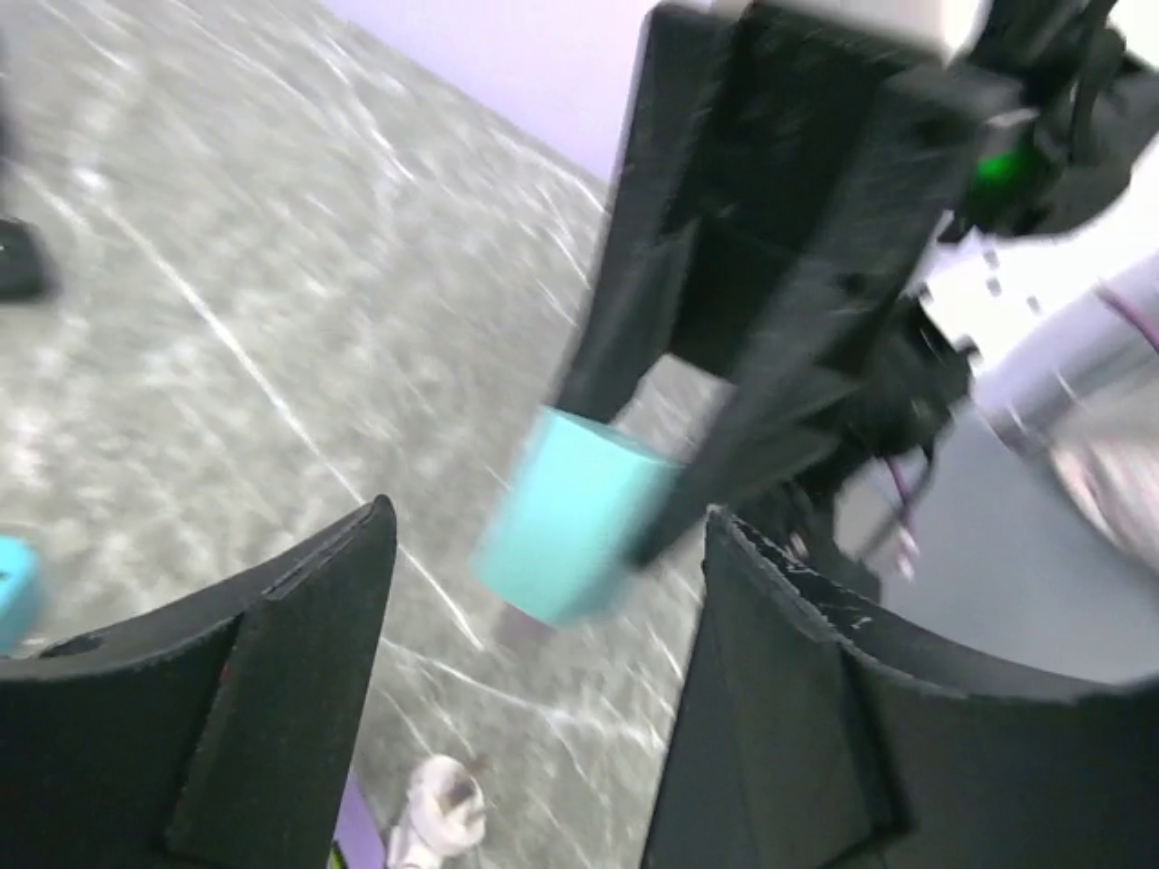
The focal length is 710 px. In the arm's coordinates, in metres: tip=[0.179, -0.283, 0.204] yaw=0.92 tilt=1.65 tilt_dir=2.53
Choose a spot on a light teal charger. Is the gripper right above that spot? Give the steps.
Light teal charger: pixel (585, 487)
Where the gripper would land: (543, 530)
Error right in the image ≈ 0.005 m
Error up in the image ≈ 0.006 m
Image right, in the arm's axes = (cos(yaw), sin(yaw)) = (cos(0.92), sin(0.92)) = (0.606, 0.796)
Image up, in the arm's axes = (-sin(yaw), cos(yaw)) = (-0.796, 0.606)
Move = error right × image right + error up × image up = 0.005 × (0.606, 0.796) + 0.006 × (-0.796, 0.606) = (-0.002, 0.008) m
New position = tip + move = (0.179, -0.283) + (-0.002, 0.008) = (0.177, -0.275) m
Length of the move = √((-0.002)² + 0.008²) = 0.008 m
Lined up (within 0.02 m)? 0.008 < 0.02, so yes
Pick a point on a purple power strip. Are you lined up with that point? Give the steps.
Purple power strip: pixel (355, 815)
Where the gripper would land: (543, 530)
Error right in the image ≈ -0.004 m
Error up in the image ≈ -0.016 m
Image right, in the arm's axes = (cos(yaw), sin(yaw)) = (cos(0.92), sin(0.92)) = (0.606, 0.796)
Image up, in the arm's axes = (-sin(yaw), cos(yaw)) = (-0.796, 0.606)
Move = error right × image right + error up × image up = -0.004 × (0.606, 0.796) + (-0.016) × (-0.796, 0.606) = (0.010, -0.013) m
New position = tip + move = (0.179, -0.283) + (0.010, -0.013) = (0.189, -0.296) m
Length of the move = √(0.010² + (-0.013)²) = 0.016 m
Lined up (within 0.02 m)? 0.016 < 0.02, so yes
